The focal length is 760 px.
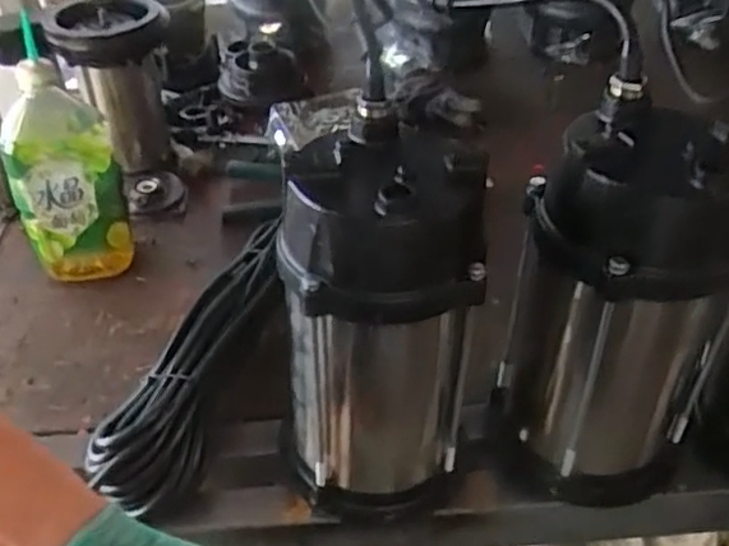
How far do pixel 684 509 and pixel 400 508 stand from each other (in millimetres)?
219

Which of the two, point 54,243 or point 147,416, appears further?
point 54,243

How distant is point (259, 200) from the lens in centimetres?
87.3

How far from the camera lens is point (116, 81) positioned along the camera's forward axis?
85.4 centimetres

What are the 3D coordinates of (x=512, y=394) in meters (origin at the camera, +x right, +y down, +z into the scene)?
(0.117, 0.097, 0.602)

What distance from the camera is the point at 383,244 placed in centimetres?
40.5

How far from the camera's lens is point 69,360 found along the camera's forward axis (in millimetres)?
691

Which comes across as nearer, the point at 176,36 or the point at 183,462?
the point at 183,462

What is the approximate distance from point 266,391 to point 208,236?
0.246m

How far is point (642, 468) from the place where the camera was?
556 mm

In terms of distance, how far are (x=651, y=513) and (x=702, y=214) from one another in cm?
27.0

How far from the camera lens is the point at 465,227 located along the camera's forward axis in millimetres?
420

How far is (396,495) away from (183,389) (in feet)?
0.591

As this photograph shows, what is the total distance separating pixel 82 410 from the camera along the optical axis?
2.111 ft

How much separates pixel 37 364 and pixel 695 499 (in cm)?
56.3

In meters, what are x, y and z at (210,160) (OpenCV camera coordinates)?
(-0.197, -0.143, 0.972)

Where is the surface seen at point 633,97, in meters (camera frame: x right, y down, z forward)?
(0.161, -0.105, 0.469)

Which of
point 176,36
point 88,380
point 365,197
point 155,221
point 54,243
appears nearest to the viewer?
point 365,197

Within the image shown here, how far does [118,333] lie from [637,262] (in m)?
0.486

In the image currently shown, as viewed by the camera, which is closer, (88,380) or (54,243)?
(88,380)

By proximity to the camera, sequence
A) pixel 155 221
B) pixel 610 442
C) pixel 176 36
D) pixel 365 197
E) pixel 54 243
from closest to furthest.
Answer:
pixel 365 197 < pixel 610 442 < pixel 54 243 < pixel 155 221 < pixel 176 36

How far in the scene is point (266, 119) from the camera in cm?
101.5

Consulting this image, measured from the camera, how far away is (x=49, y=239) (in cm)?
74.7
